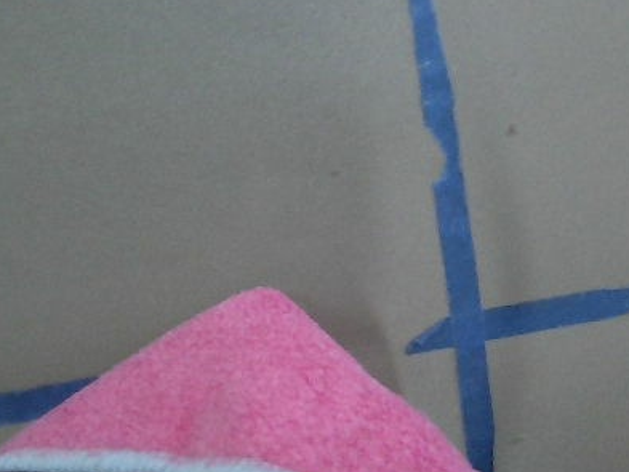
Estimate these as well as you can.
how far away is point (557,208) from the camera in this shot 225 millimetres, roughly.
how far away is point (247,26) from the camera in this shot 217 millimetres, roughly.
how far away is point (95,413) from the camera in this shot 176 millimetres, roughly.
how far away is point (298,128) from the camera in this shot 219 millimetres, roughly.
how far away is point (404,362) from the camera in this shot 225 millimetres, roughly.
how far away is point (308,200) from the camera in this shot 221 millimetres, roughly.
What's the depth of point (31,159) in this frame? 216 millimetres from the camera.
